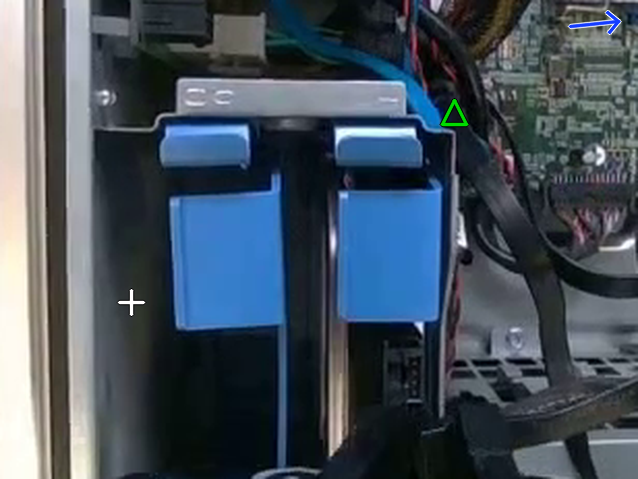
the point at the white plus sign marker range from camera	0.181 meters
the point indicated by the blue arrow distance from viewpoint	0.289 meters
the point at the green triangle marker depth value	0.215 meters
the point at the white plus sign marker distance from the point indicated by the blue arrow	0.207 meters
